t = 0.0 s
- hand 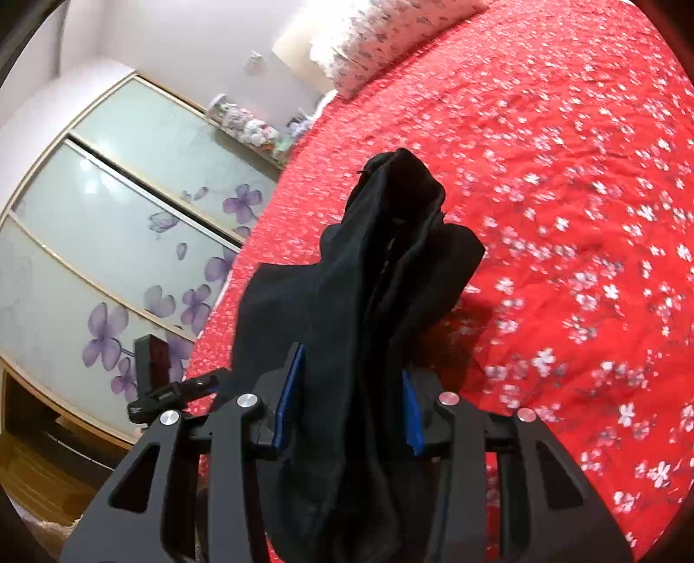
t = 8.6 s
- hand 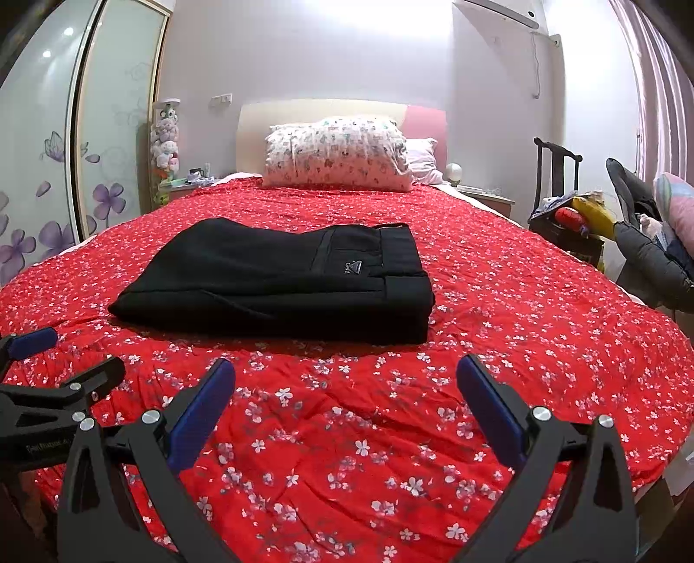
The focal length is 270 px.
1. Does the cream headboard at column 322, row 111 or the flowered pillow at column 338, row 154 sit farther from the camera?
cream headboard
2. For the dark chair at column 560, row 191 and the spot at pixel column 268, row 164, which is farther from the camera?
dark chair at column 560, row 191
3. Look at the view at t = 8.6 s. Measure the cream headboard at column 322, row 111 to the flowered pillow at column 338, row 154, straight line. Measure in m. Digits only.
0.79
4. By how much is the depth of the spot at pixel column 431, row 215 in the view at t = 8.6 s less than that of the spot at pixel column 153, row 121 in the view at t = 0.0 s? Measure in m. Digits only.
0.67
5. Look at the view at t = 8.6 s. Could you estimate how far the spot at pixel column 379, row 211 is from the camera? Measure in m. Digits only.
0.77
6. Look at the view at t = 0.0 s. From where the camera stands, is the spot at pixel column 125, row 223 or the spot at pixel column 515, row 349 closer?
spot at pixel column 515, row 349
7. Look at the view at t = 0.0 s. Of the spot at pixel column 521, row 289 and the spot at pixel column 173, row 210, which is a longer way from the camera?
spot at pixel column 173, row 210
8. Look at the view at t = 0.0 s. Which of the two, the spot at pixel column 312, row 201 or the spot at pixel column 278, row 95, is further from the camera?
spot at pixel column 278, row 95
